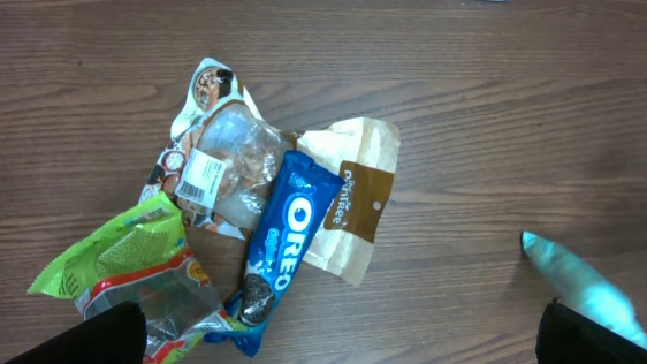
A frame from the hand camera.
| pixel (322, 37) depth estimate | 402 mm |
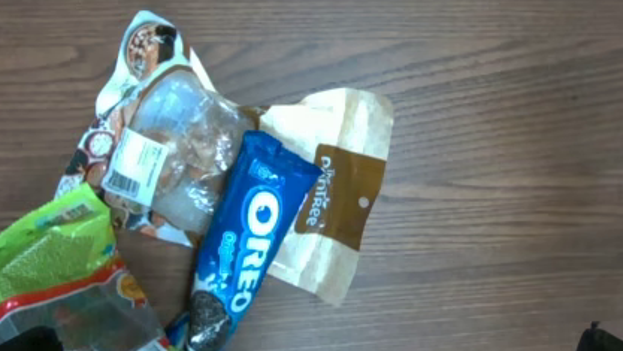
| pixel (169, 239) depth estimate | 364 mm |
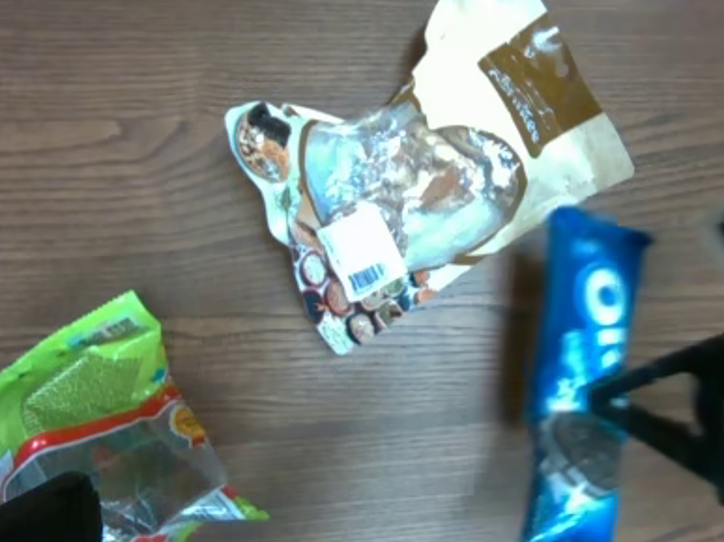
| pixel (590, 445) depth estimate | 298 mm |
